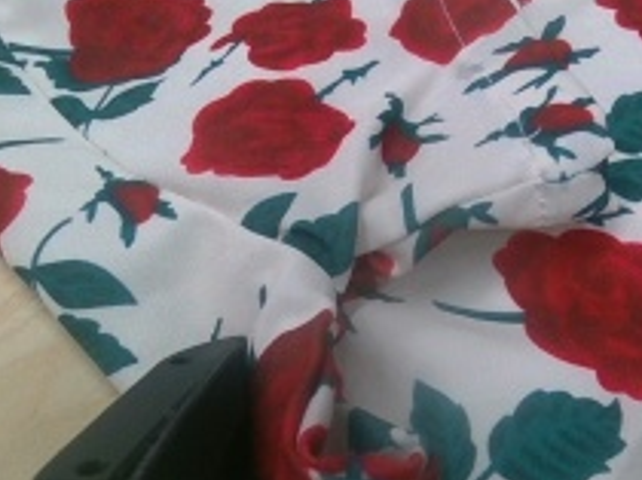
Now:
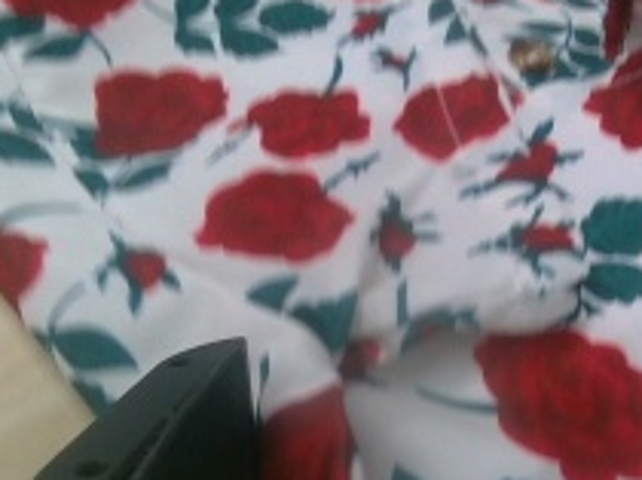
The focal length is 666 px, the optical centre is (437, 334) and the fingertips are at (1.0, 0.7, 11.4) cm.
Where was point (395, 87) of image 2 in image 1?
out of view
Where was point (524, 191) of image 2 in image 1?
[535, 76]
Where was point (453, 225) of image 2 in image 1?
[460, 123]
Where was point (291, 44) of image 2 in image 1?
out of view
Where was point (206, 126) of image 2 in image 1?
[190, 46]
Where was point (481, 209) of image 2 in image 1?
[489, 102]
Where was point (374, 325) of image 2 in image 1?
[381, 236]
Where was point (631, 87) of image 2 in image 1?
out of view
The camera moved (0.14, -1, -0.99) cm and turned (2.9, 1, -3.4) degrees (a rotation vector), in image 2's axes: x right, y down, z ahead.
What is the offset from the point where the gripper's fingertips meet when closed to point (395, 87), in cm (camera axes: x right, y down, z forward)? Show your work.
In image 1: out of view, so can't triangulate
Estimated depth ≈ 16.3 cm
Right of the camera = (x - centre x) * depth / focal length = (395 - 437) * 16.3 / 666 = -1.0 cm
Down from the camera = (y - centre y) * depth / focal length = (87 - 334) * 16.3 / 666 = -6.0 cm
Offset = (right, down, depth) - fingertips = (-1.0, -6.0, 16.3) - (1.0, 0.7, 11.4) = (-2.0, -6.7, 4.9) cm
Would the fingertips close on that exact spot? no
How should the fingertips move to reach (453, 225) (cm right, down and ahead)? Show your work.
In image 1: (460, 123)
Lens distortion: small
With the camera's turn undone = (460, 123) rotated by (-2.9, -1, 3.4) degrees = (459, 161)
Parallax in y = 161 - 225 = -64 px
Pixels from centre = 161 - 334 = -173 px
Depth = (focal length * move down - pixels from centre * move ahead) / parallax = (666 * (-1) - (-173) * (-0.99)) / (-64) = (-666 - 171.27) / (-64) = -837.27 / (-64) = 13.1 cm
Right of the camera = (x - centre x) * depth / focal length = (453 - 437) * 13.1 / 666 = 0.3 cm
Down from the camera = (y - centre y) * depth / focal length = (225 - 334) * 13.1 / 666 = -2.1 cm
Offset = (right, down, depth) - fingertips = (0.3, -2.1, 13.1) - (1.0, 0.7, 11.4) = (-0.7, -2.8, 1.7) cm
Would the fingertips close on that exact spot? no
